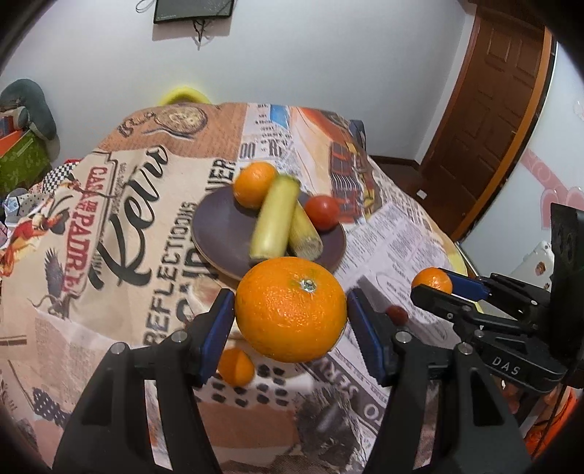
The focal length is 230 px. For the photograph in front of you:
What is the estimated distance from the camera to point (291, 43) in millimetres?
924

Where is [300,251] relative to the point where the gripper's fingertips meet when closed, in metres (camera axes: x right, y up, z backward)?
(0.009, 0.017, -0.115)

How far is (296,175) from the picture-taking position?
1.266 ft

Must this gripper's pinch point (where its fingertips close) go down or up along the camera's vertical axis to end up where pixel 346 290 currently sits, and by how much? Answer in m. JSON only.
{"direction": "down", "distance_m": 0.029}

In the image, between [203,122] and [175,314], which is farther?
[203,122]

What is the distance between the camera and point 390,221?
347mm

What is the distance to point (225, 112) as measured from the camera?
50.1 cm

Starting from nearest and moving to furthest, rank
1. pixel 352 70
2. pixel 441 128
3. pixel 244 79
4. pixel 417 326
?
pixel 417 326, pixel 244 79, pixel 352 70, pixel 441 128

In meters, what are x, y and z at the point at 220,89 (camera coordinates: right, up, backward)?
(-0.403, 0.816, -1.018)

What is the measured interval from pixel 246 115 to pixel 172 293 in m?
0.48

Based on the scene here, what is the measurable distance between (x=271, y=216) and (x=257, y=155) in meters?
0.23

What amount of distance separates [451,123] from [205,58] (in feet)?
6.61

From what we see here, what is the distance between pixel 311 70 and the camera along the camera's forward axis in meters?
1.09

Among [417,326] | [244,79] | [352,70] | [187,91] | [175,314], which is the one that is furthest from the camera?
[352,70]

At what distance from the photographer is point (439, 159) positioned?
1726 mm

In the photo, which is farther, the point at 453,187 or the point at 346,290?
the point at 453,187

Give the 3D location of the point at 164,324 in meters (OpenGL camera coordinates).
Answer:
(-0.122, -0.085, -0.177)

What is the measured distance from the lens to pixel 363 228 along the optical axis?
32.1 cm

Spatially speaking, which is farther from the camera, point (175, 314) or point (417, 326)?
point (417, 326)

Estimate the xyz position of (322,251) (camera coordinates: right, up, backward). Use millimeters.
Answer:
(37, -20, -273)

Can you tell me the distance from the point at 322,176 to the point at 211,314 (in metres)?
0.35

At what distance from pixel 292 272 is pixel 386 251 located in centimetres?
23.2

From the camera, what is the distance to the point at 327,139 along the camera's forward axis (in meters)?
0.48

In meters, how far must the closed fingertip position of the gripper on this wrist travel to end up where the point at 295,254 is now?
0.12

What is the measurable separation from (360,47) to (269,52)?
1.980 feet

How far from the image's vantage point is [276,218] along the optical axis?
0.23 meters

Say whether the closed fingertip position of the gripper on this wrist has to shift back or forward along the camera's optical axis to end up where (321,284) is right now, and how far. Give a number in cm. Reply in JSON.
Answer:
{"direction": "back", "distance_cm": 1.8}
